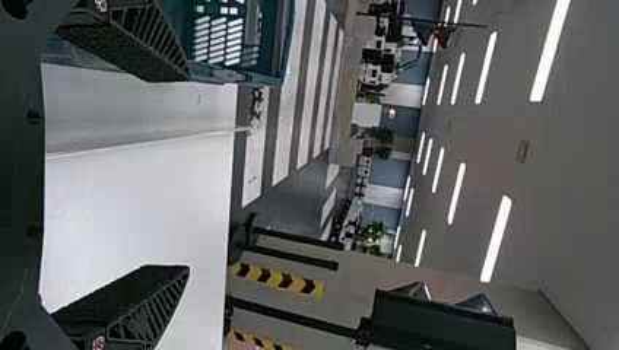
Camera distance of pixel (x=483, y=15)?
around 6.50 meters

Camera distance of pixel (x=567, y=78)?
around 3.07 meters

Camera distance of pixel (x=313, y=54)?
around 4.11 meters

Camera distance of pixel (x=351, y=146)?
around 8.01 meters

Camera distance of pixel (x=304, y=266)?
around 2.79 meters

